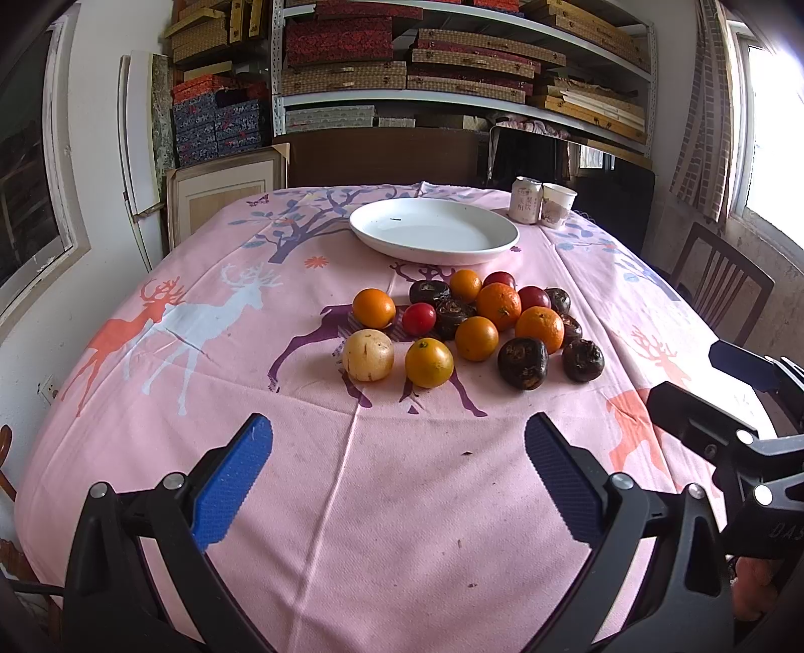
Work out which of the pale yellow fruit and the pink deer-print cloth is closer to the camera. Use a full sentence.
Between the pale yellow fruit and the pink deer-print cloth, the one that comes first in depth is the pale yellow fruit.

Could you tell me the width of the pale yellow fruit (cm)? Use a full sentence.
The width across the pale yellow fruit works out to 4.0 centimetres.

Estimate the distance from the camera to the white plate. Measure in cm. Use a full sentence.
The white plate lies at roughly 48.3 centimetres from the camera.

